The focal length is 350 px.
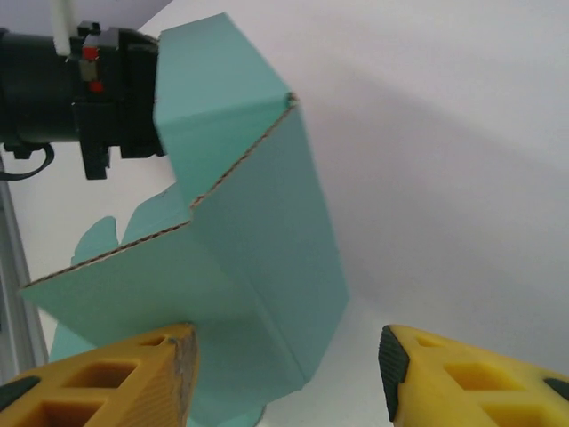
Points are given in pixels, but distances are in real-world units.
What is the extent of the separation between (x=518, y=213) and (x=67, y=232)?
44.6 centimetres

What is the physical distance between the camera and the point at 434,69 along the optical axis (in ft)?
1.02

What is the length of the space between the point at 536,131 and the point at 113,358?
0.965ft

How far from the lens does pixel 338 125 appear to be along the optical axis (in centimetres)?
32.3

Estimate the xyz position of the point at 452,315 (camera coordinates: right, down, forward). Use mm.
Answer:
(102, 63, 212)

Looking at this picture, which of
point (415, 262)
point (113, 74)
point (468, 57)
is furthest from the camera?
point (468, 57)

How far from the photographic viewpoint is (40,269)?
38.9cm

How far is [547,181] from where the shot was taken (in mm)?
229

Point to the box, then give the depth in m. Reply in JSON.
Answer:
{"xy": [241, 268], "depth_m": 0.089}

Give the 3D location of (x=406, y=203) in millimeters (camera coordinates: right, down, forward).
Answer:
(90, -7, 260)

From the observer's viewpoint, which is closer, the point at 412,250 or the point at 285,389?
the point at 285,389

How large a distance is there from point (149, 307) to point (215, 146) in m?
0.05

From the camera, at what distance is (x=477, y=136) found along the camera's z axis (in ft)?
0.87

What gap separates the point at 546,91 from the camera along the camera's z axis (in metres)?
0.26

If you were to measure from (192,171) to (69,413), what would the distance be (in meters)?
0.07

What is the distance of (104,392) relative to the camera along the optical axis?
6.1 cm

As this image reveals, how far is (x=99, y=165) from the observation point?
0.662 ft

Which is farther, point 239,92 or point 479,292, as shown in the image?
point 479,292
